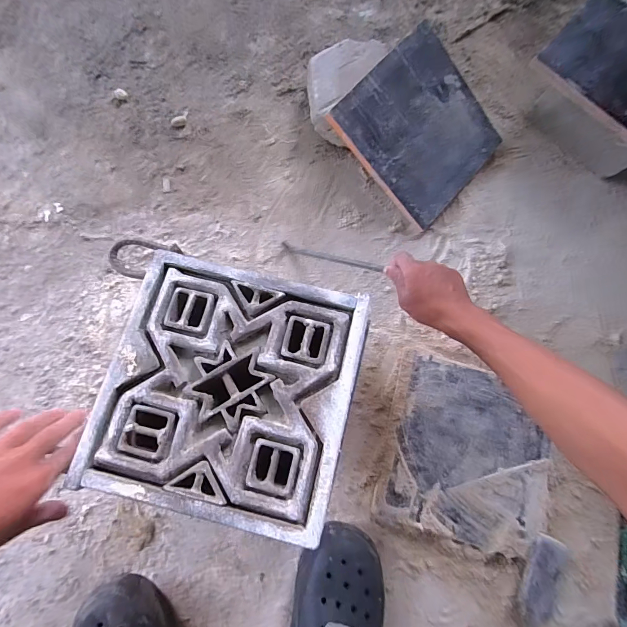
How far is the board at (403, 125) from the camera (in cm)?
62.2
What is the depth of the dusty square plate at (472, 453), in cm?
55.8
